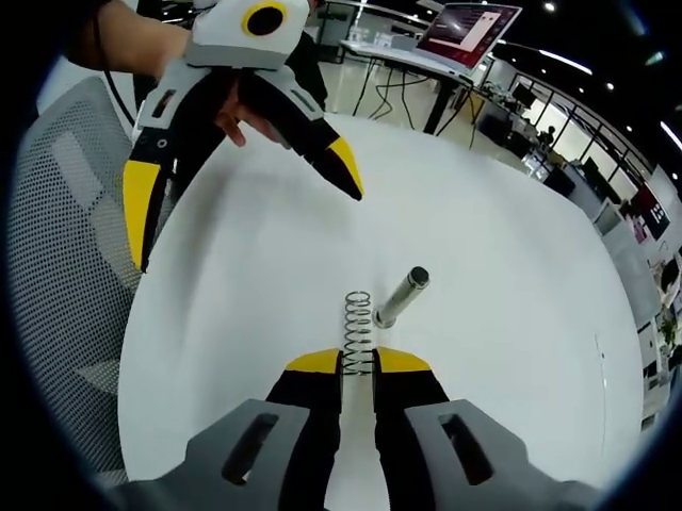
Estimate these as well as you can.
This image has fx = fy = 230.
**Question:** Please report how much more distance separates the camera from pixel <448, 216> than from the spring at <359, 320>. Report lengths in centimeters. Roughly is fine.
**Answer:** It's 9 cm farther away.

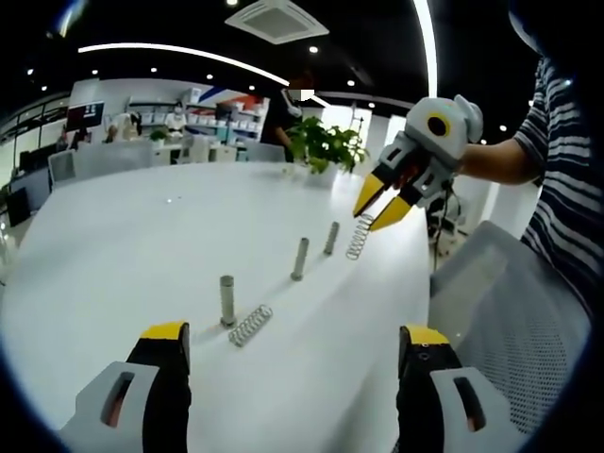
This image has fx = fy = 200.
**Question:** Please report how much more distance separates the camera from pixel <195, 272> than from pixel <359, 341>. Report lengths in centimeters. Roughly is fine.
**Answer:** It's 5 cm farther away.

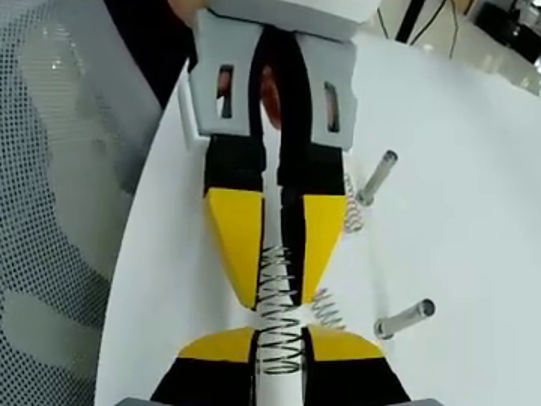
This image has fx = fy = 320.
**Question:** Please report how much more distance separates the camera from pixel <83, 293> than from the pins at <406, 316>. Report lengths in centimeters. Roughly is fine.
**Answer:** It's 3 cm farther away.

